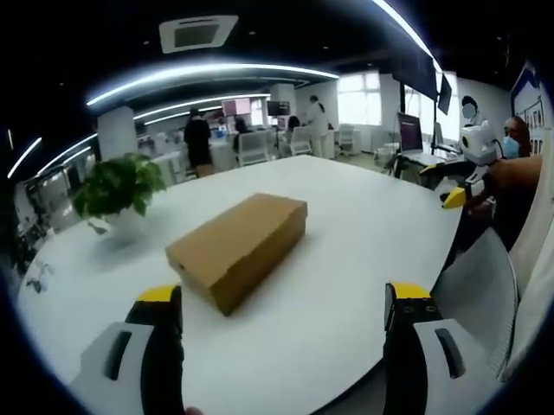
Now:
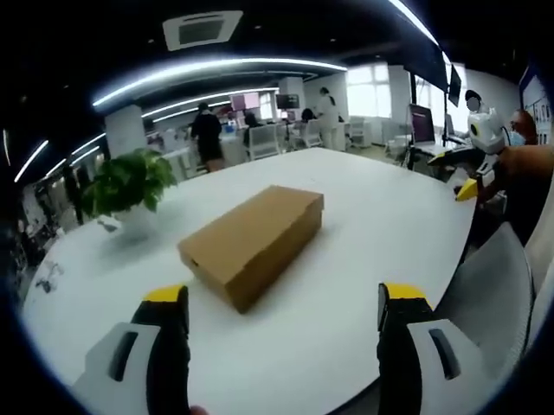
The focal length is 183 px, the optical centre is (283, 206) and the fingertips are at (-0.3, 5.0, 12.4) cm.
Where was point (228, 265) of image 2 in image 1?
[213, 269]
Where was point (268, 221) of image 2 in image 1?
[252, 227]
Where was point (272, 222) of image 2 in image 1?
[256, 228]
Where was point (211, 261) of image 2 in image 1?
[197, 265]
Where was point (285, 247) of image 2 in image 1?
[268, 252]
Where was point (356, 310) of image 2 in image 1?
[341, 313]
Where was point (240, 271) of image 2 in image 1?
[223, 275]
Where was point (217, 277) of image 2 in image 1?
[202, 280]
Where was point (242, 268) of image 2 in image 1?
[226, 272]
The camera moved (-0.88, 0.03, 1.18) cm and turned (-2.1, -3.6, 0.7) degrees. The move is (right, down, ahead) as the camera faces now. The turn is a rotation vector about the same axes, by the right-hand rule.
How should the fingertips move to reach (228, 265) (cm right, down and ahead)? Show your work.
In image 1: (213, 269)
Lens distortion: small
With the camera's turn undone = (213, 269) rotated by (2.1, 3.6, -0.7) degrees = (227, 261)
Disparity in y = 261 - 265 = -4 px, too small to triangulate
Depth by eye ~ 24.6 cm
Right of the camera ~ -8.0 cm
Down from the camera ~ 8.6 cm
Offset = (right, down, depth) - fingertips = (-8.0, 8.6, 24.6) - (-0.3, 5.0, 12.4) = (-7.7, 3.6, 12.2) cm
Would the fingertips close on that exact spot? no
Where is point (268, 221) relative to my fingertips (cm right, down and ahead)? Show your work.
In image 1: (252, 227)
Lens distortion: small
With the camera's turn undone = (252, 227) rotated by (2.1, 3.6, -0.7) degrees = (264, 220)
Disparity in x = 264 - 268 = -4 px, too small to triangulate
Depth by eye ~ 33.9 cm
Right of the camera = (x - centre x) * depth / focal length = (268 - 283) * 33.9 / 183 = -2.8 cm
Down from the camera = (y - centre y) * depth / focal length = (221 - 206) * 33.9 / 183 = 2.8 cm
Offset = (right, down, depth) - fingertips = (-2.8, 2.8, 33.9) - (-0.3, 5.0, 12.4) = (-2.5, -2.2, 21.5) cm
Would the fingertips close on that exact spot? no
